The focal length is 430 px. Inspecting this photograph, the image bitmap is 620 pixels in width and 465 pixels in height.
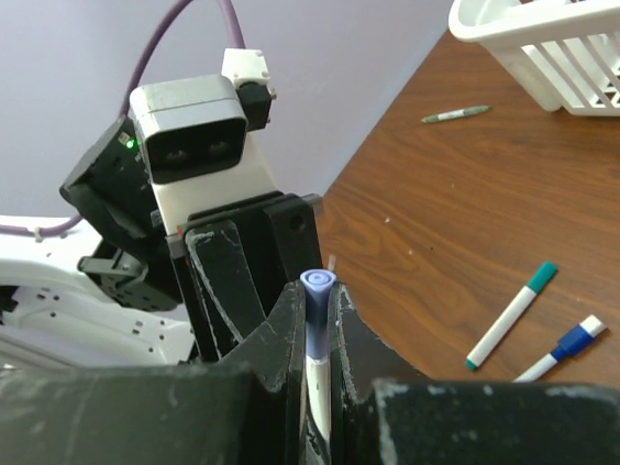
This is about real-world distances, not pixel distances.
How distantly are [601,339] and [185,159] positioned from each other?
336mm

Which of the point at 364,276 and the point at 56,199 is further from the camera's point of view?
the point at 56,199

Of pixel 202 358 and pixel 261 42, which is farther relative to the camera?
pixel 261 42

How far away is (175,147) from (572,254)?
1.193 feet

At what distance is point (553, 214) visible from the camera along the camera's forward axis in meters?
0.42

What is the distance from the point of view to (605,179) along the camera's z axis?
39.8 cm

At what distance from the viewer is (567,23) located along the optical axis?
0.33 metres

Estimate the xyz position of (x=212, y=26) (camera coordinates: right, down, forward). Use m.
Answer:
(-0.157, -0.333, 0.706)

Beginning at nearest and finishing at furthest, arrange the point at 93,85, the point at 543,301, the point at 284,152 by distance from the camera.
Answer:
the point at 543,301, the point at 93,85, the point at 284,152

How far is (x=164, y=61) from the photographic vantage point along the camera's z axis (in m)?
0.69

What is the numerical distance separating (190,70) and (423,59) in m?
0.43

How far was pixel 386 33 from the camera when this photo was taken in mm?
807

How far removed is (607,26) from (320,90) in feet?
1.76

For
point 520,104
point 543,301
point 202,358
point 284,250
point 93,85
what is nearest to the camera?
point 284,250

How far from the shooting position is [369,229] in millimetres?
652

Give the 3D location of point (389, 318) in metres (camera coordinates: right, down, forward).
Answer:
(0.096, 0.104, 0.519)

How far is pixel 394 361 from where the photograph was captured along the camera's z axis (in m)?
0.08

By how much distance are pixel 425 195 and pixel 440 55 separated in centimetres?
33.2

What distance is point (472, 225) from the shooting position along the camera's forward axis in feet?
1.63

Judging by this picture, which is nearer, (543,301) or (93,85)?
(543,301)

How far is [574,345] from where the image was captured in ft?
1.09

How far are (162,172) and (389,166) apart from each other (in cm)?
56.0

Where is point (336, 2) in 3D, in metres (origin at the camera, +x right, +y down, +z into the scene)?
(0.048, -0.404, 0.761)
